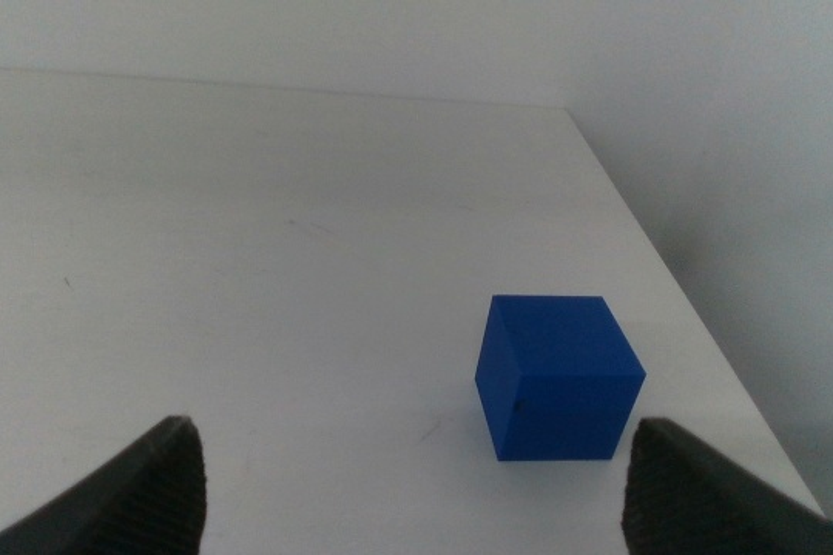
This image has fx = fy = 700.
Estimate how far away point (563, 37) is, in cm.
60.2
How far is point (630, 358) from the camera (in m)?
0.281
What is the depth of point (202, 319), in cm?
35.8
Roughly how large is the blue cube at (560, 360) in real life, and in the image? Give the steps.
Actual size ≈ 7.0 cm
Opposite edges: (560, 296), (560, 460)
Size in the image = 460 - 296 = 164 px
